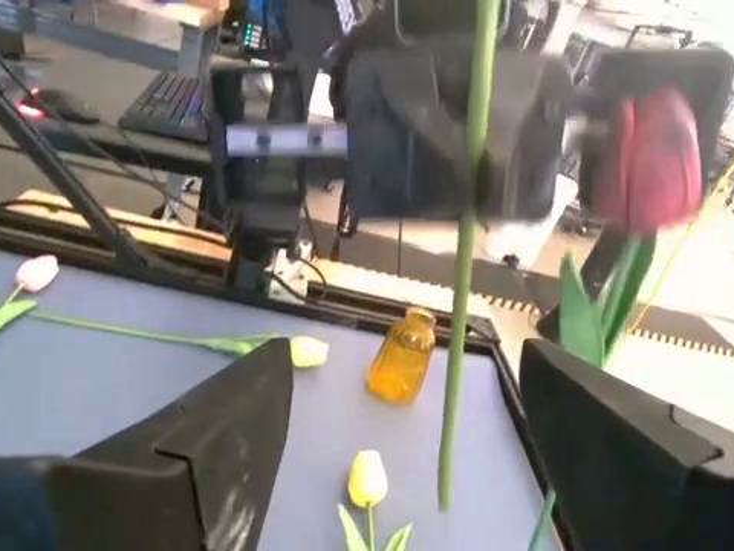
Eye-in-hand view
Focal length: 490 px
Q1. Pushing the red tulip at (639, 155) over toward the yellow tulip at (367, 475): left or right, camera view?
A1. Left

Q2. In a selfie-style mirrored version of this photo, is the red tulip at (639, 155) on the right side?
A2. No

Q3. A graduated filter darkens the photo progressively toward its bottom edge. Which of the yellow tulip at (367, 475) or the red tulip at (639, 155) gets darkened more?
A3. The yellow tulip

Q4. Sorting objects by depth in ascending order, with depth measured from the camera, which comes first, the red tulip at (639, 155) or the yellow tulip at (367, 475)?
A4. The red tulip

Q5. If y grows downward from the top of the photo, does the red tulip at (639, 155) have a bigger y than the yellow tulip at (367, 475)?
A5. No

